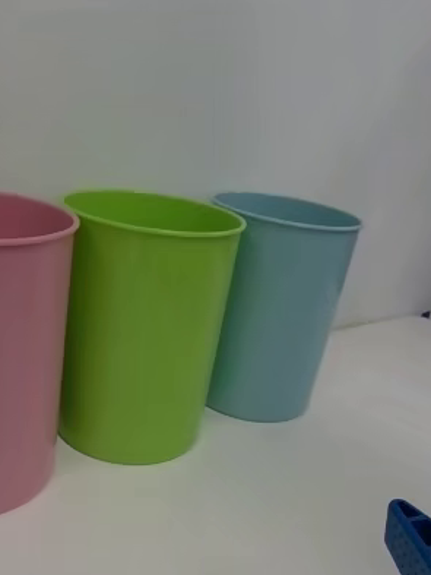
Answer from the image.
- What depth would a depth sensor at the camera report for point (151, 550)? No need to be exact.
- Close to 41 centimeters.
- For this image, determine the depth of point (114, 60). No need to be exact.
- Roughly 56 centimeters.
- Given point (291, 392) and point (167, 482), return the one farther from the camera.
- Point (291, 392) is the more distant one.
- How far do you reckon point (291, 392) is from point (126, 155)? No need to be exact.
- Approximately 31 centimeters.
- Which is at less depth: point (126, 155) or point (136, 306)?
- That would be point (136, 306).
